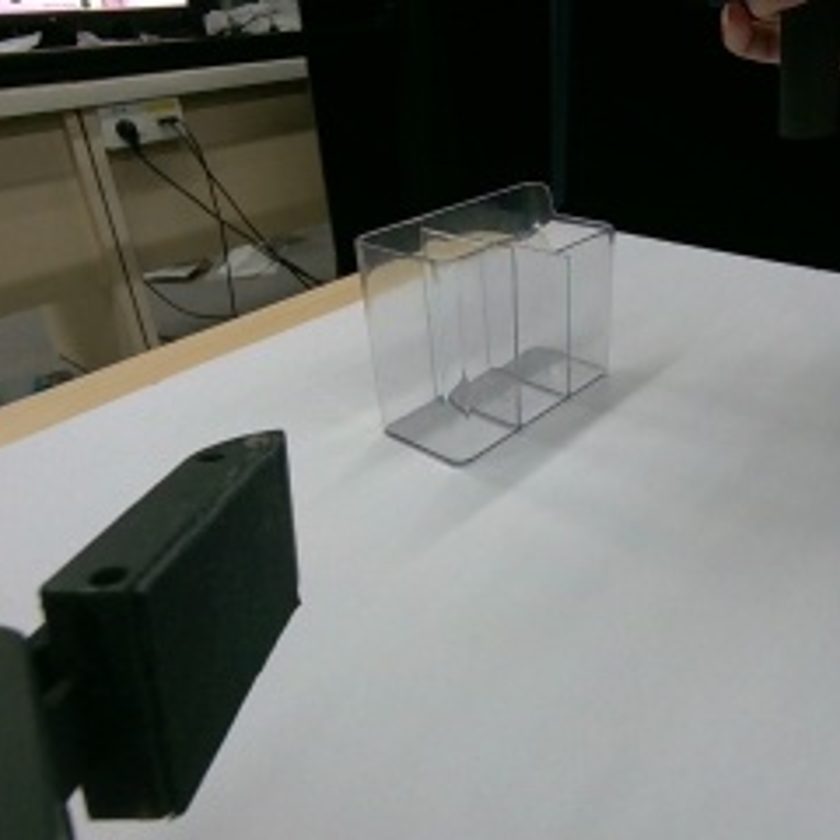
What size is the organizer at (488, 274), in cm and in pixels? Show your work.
True size ≈ 12.2 cm
Edge pixels: (476, 202), (514, 430)
Size in pixels = √((514 − 476)² + (430 − 202)²) = 231 px
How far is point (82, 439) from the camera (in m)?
0.397
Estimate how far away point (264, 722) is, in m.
0.242
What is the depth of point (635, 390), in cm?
43.1
